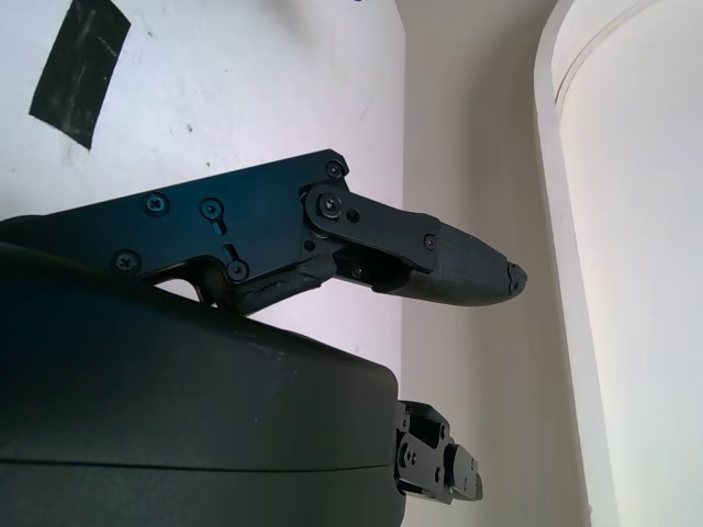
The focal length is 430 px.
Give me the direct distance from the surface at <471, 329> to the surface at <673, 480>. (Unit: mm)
415

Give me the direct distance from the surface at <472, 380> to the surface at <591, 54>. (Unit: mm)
837

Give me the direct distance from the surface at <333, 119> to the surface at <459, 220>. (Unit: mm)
539

